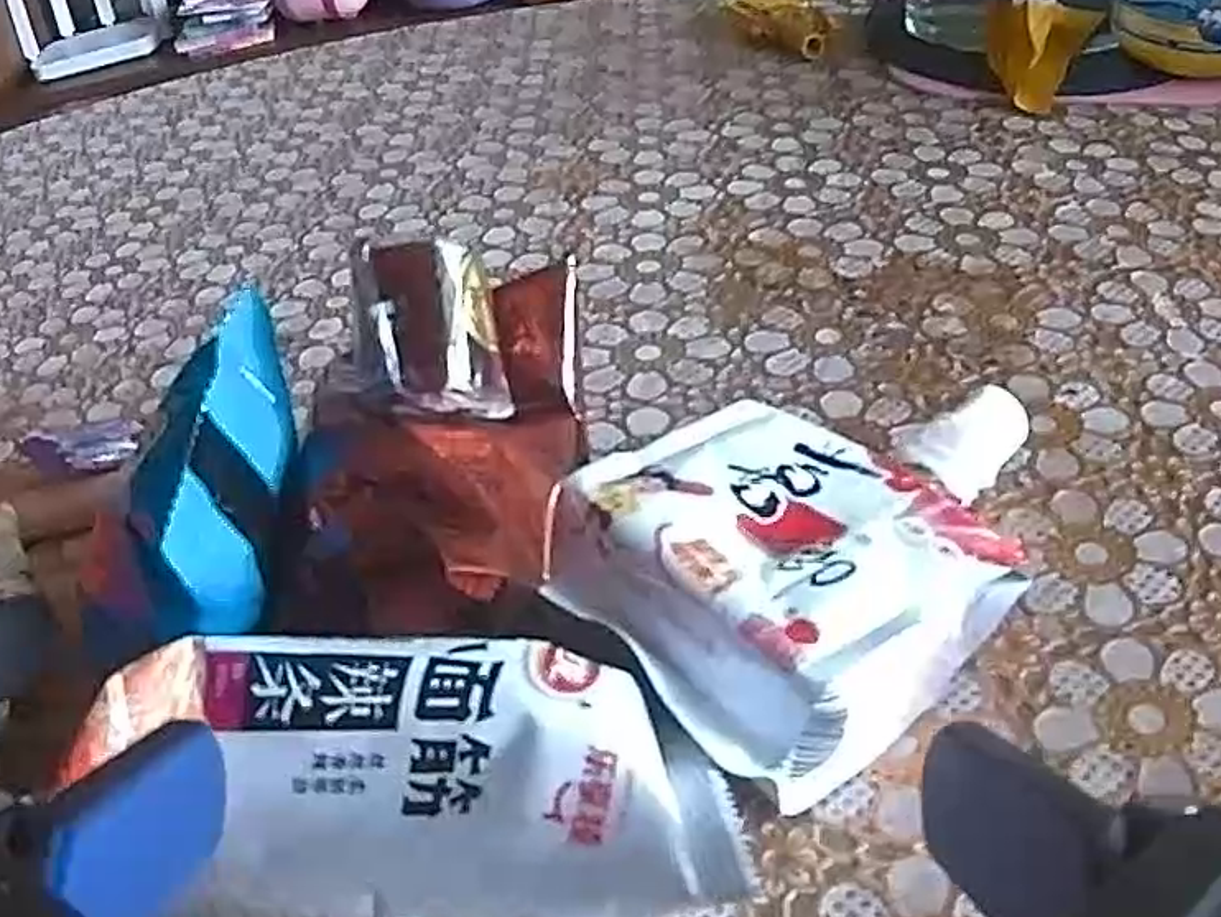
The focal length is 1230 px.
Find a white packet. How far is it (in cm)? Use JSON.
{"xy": [792, 590], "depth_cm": 20.5}
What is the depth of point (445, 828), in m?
0.17
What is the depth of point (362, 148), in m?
0.46
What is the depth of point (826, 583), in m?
0.21
